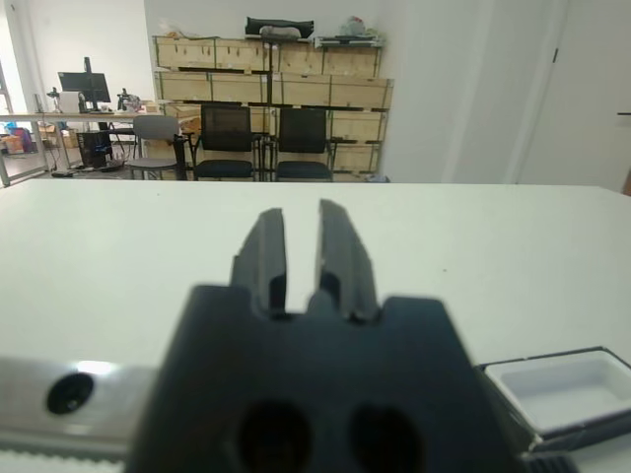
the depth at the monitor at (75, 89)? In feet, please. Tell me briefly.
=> Roughly 9.1 feet.
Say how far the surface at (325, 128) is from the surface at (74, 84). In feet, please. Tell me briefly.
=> Close to 8.2 feet.
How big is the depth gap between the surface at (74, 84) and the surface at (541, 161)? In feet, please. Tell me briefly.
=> 3.4 feet behind.
